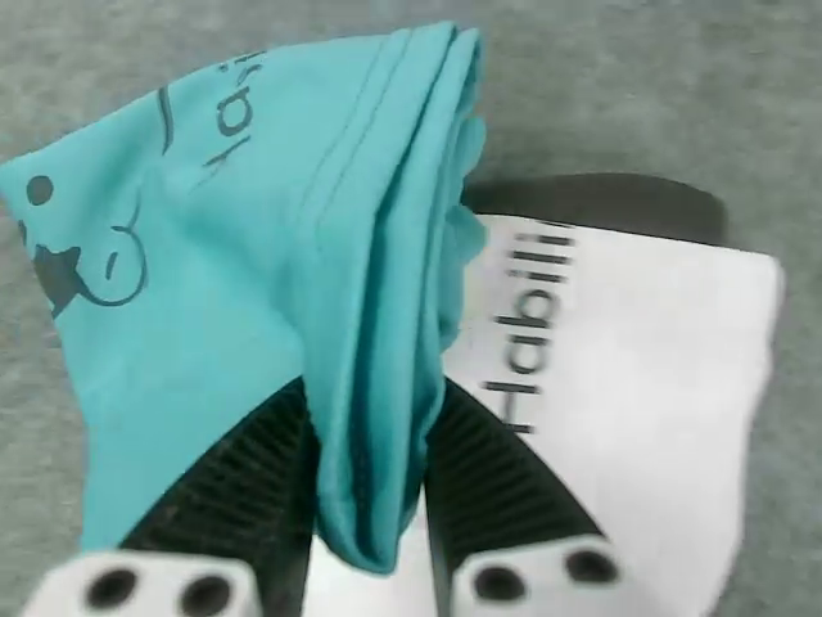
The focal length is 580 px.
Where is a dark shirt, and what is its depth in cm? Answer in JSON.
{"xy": [604, 207], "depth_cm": 23.7}
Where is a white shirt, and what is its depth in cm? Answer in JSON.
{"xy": [629, 387], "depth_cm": 23.8}
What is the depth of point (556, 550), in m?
0.080
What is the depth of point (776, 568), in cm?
25.7
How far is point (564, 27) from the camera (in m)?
0.236
